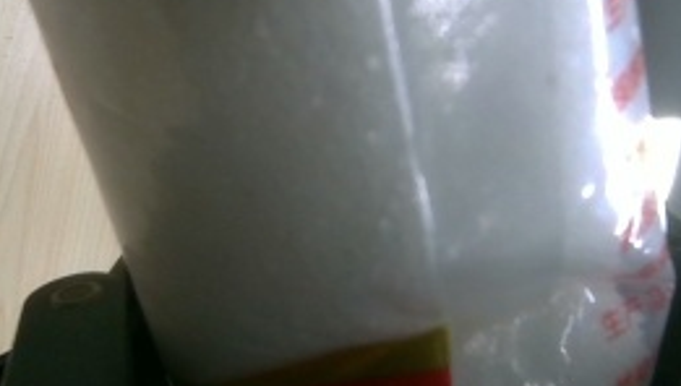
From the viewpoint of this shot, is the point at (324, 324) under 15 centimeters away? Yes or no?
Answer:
Yes.
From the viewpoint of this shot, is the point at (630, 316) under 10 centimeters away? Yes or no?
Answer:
Yes.
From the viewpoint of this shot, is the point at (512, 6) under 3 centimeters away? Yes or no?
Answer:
No.
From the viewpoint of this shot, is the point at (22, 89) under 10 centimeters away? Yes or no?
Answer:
No.
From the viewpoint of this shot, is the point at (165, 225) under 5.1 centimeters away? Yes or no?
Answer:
No.
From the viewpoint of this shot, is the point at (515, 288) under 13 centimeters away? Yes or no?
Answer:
Yes.
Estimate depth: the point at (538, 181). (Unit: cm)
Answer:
Roughly 6.7 centimeters.
